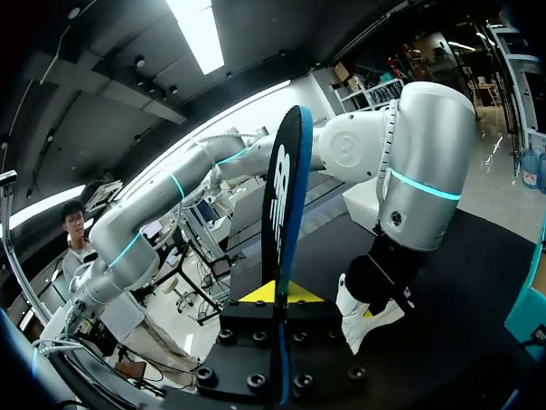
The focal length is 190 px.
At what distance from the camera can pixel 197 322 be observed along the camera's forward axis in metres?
1.88

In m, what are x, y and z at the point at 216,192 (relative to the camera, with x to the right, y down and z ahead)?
(-0.529, -0.120, 1.726)

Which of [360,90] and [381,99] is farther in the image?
[360,90]

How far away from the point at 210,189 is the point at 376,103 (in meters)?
3.60

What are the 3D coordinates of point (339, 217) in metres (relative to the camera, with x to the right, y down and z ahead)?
(0.331, 0.062, 0.906)

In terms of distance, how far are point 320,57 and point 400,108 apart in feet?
17.37

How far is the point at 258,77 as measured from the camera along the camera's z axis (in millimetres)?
4059

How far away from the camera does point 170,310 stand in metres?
2.42

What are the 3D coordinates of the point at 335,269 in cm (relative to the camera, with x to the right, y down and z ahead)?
(22.1, 22.7, 62.0)

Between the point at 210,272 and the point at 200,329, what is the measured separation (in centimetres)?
71.9

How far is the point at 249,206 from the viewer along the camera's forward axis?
2014 mm

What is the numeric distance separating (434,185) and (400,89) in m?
3.48

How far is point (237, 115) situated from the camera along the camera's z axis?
14.182ft

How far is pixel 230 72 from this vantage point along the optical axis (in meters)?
3.69

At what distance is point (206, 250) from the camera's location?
2.15 m

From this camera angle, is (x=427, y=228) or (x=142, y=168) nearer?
(x=427, y=228)

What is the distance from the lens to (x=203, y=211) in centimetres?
354.7

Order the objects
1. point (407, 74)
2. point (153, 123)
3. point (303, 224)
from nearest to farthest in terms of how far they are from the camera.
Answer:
point (303, 224) < point (407, 74) < point (153, 123)

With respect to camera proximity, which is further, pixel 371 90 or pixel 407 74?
pixel 371 90

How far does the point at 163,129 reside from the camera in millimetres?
4096

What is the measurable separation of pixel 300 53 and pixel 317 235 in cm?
529.0

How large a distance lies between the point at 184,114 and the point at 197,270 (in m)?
3.68

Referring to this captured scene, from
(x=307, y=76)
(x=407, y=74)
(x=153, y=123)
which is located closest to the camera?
(x=407, y=74)
